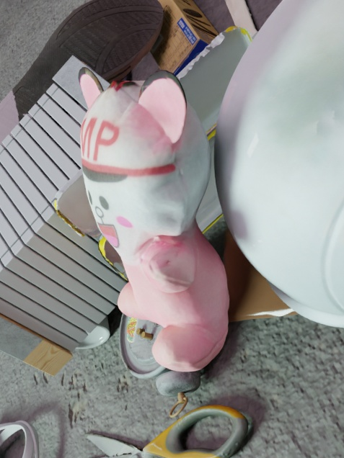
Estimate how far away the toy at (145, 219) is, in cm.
47.1
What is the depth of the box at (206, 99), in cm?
55.5
